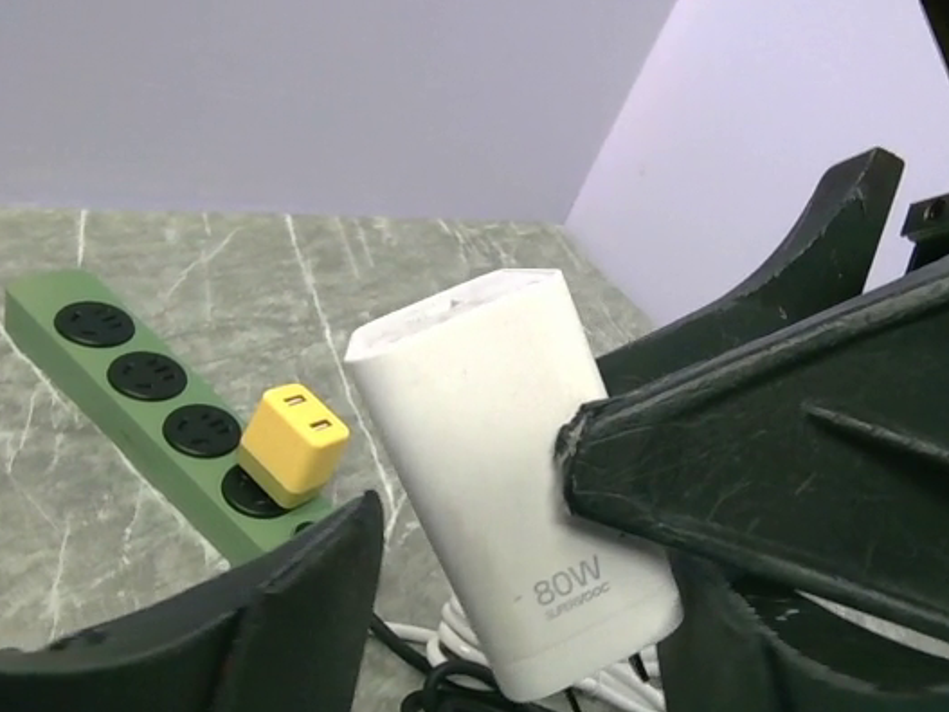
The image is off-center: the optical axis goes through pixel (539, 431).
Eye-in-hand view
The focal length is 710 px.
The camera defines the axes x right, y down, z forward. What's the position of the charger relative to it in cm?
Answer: -0.4, 0.7, 9.6
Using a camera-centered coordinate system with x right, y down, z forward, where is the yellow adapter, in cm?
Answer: -11.0, 0.5, 31.9
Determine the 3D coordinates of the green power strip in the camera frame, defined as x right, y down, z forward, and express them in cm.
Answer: -20.2, -2.5, 36.0
